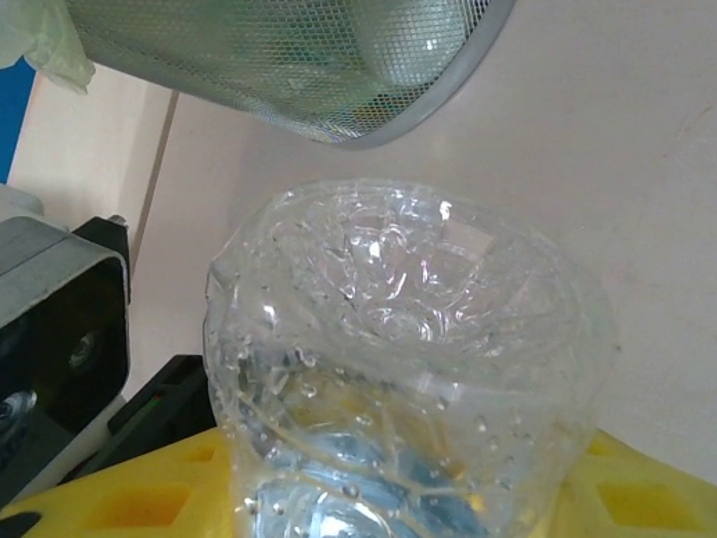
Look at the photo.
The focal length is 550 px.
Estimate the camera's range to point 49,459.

13.3 cm

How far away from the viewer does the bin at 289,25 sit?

24.9 cm

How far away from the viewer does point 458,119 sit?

29.4 cm

